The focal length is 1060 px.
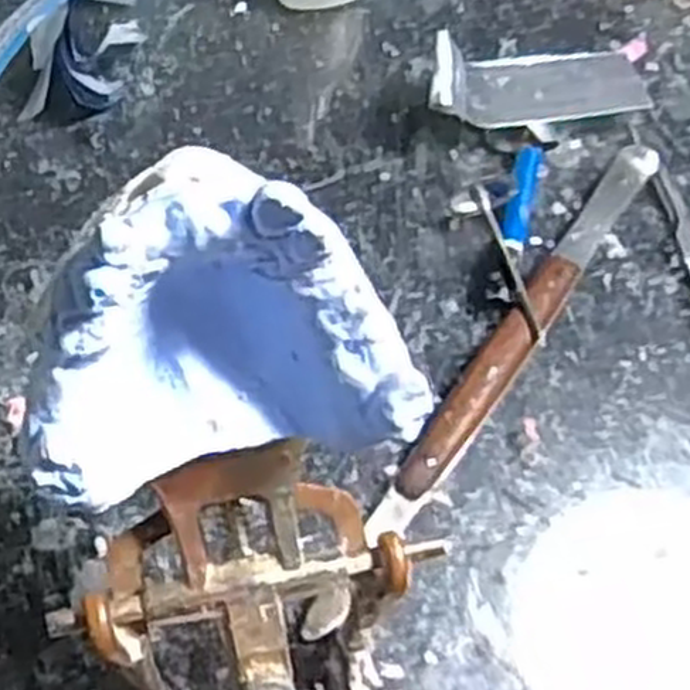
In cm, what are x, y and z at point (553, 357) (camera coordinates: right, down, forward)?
(5.5, 0.2, 30.6)

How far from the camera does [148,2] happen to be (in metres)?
0.348

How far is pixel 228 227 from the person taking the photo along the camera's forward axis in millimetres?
165

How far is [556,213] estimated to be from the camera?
1.069 feet

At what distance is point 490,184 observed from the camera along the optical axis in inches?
12.31

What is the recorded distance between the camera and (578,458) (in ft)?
0.969

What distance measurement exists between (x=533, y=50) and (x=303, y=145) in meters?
0.085

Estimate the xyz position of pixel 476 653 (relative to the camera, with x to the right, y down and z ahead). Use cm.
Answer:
(2.9, 7.1, 27.0)

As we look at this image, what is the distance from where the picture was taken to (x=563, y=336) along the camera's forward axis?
12.17 inches

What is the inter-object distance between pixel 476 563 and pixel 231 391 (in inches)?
4.30

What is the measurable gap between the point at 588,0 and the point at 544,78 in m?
0.051

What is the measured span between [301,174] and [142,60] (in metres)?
0.068

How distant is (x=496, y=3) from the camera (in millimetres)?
360

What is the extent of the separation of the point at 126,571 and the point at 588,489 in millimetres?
129

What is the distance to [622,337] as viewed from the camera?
12.26 inches

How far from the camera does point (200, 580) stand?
0.214 m

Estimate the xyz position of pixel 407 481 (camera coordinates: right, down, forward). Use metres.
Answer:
(0.014, 0.033, 0.279)
